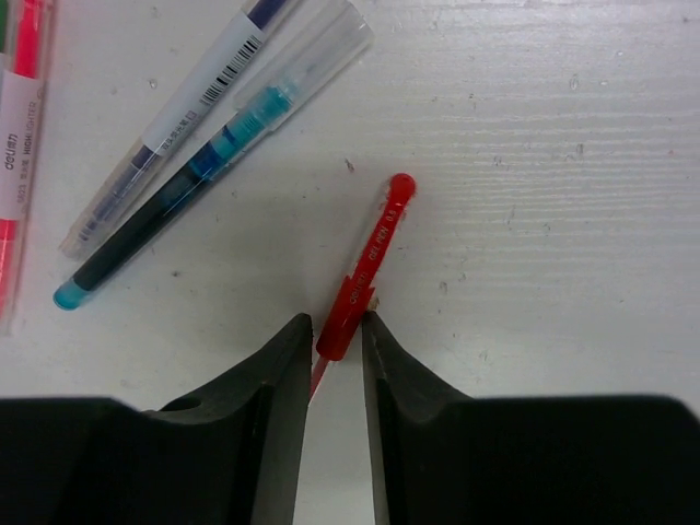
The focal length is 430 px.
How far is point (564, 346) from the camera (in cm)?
14.7
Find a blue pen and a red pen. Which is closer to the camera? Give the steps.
Blue pen: pixel (336, 35), depth ≈ 12.1 cm
Red pen: pixel (356, 292), depth ≈ 14.4 cm
Depths: 12.1 < 14.4
Closer to the camera: blue pen
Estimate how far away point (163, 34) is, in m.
0.126
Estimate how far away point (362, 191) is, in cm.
13.6
